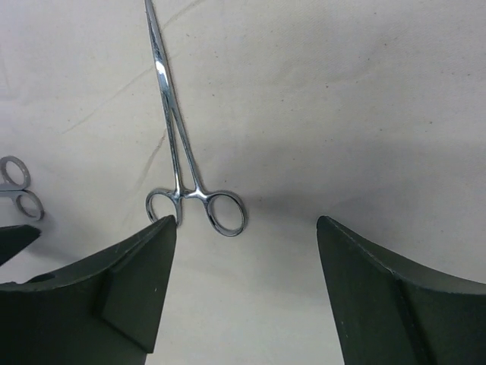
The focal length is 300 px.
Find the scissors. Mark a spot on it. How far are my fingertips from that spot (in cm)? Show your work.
Where the fingertips would meet: at (246, 223), depth ≈ 14.9 cm
Scissors: at (14, 190), depth ≈ 23.8 cm
Ahead = object depth - fingertip depth = 23.8 - 14.9 = 8.9 cm
Right of the fingertips ≈ -18.8 cm
Down from the fingertips ≈ -1.5 cm
Distance = √(ahead² + right² + down²) = √(8.9² + (-18.8)² + (-1.5)²) = 20.9 cm
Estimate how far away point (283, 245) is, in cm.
16.5
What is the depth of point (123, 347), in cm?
8.7
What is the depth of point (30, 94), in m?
0.19
